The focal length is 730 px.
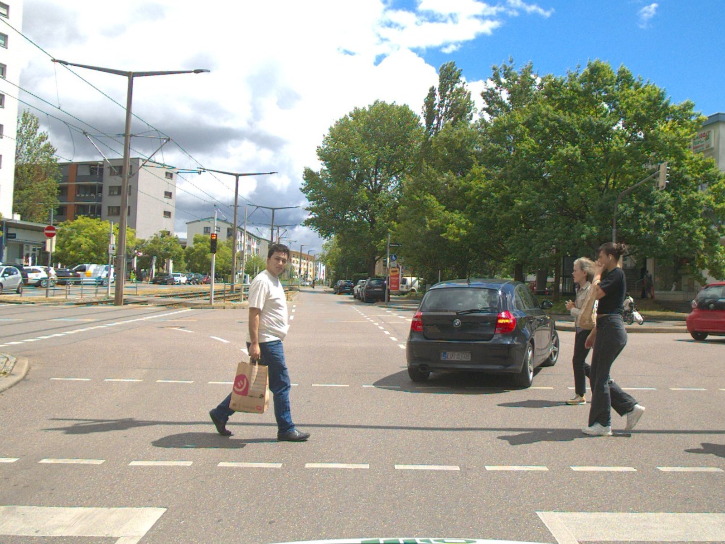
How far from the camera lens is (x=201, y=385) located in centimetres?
961

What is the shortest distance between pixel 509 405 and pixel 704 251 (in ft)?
96.9

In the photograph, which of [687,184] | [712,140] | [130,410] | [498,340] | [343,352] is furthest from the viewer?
[712,140]

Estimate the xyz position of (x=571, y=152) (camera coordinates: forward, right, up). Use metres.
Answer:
(33.85, 9.75, 5.30)

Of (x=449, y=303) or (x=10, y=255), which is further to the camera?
(x=10, y=255)

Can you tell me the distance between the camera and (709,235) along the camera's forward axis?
3437cm

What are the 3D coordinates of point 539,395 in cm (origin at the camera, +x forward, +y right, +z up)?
(922, 224, -149)

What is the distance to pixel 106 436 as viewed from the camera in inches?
264

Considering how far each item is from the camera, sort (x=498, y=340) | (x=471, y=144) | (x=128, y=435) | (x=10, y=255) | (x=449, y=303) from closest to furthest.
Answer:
(x=128, y=435) → (x=498, y=340) → (x=449, y=303) → (x=471, y=144) → (x=10, y=255)

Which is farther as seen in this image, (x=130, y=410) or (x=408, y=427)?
(x=130, y=410)

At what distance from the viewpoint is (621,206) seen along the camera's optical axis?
107 ft

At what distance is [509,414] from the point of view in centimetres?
786

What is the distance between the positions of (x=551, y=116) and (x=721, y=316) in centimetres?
2056

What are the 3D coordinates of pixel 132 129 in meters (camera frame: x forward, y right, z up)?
(31.72, -9.86, 5.83)

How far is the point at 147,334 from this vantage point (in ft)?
58.0

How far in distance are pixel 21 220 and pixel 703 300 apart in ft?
229

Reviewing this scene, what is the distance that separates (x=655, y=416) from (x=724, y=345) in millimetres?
10682

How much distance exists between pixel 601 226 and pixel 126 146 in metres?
21.4

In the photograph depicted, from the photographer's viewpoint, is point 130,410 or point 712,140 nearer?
point 130,410

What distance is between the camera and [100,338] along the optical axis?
643 inches

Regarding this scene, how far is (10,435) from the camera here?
669 cm

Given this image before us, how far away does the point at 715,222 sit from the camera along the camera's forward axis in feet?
114

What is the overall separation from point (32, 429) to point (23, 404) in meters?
1.31
